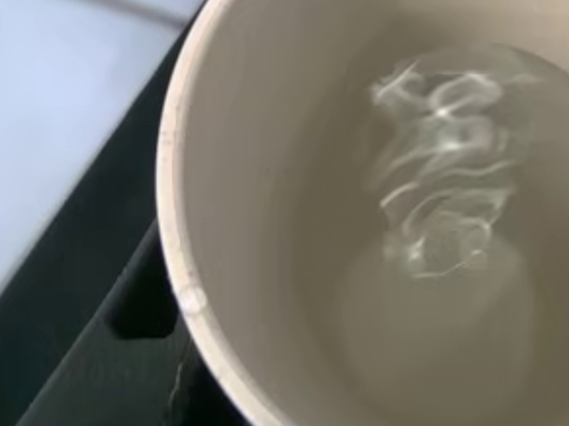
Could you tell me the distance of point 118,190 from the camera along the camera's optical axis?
0.41 meters

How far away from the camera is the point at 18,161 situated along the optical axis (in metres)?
0.37

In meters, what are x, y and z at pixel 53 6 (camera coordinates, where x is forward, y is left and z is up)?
(0.305, 0.103, 0.095)

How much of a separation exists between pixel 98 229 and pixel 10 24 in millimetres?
149

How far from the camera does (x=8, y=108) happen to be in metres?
0.34

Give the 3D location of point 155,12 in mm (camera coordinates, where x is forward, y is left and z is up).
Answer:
(347, 67, 107)

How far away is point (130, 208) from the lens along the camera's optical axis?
1.320ft

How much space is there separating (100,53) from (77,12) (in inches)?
1.27

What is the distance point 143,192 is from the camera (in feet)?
1.30

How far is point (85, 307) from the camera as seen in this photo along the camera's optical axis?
1.392ft

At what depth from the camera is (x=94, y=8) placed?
0.32m

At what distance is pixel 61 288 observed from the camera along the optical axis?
431mm

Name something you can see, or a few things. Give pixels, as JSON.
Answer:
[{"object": "cream-white cup", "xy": [272, 135]}]
